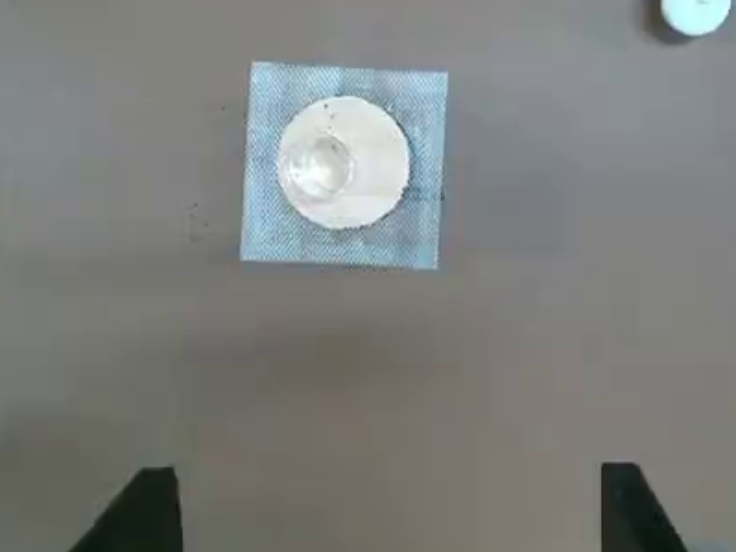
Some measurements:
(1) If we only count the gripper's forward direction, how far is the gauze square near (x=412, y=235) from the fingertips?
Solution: 30.5 centimetres more.
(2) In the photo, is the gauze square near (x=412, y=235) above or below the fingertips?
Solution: The gauze square near (x=412, y=235) appears above the fingertips in the photo.
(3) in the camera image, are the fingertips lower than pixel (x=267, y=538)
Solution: No.
